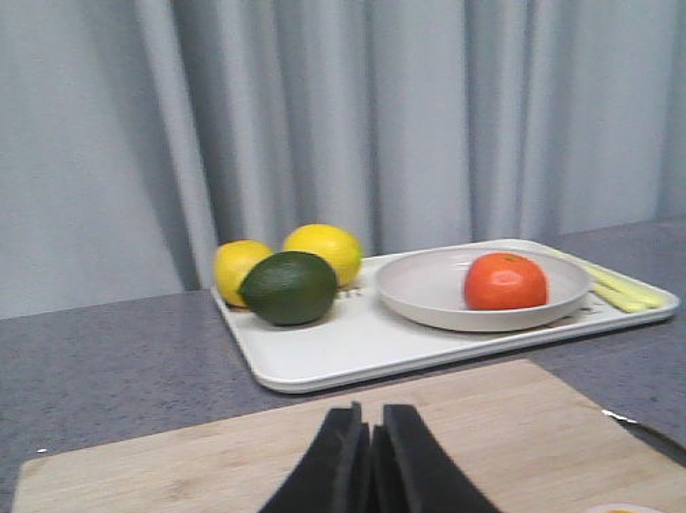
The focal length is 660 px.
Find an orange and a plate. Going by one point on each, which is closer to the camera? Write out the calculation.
Orange: pixel (503, 281), depth ≈ 53.7 cm
Plate: pixel (419, 285), depth ≈ 68.5 cm
Comparison: 53.7 < 68.5
Answer: orange
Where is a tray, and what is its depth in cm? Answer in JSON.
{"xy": [362, 342], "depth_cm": 55.2}
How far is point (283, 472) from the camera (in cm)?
35.7
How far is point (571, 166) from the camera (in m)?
0.884
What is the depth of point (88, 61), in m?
0.603
